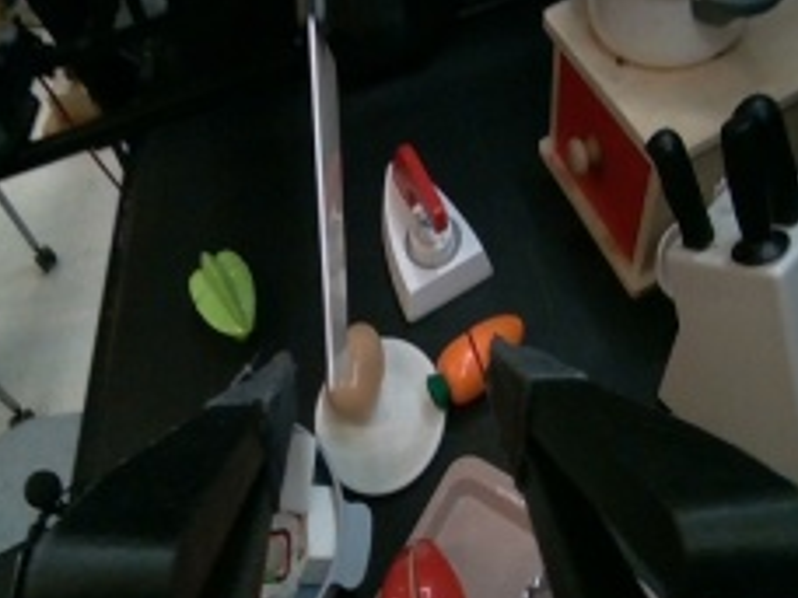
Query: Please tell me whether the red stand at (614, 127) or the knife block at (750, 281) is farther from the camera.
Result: red stand
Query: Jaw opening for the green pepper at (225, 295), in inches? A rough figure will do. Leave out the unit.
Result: 2
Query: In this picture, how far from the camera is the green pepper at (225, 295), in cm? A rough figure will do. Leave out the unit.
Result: 47
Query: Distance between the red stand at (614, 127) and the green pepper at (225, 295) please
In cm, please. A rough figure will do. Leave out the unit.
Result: 32
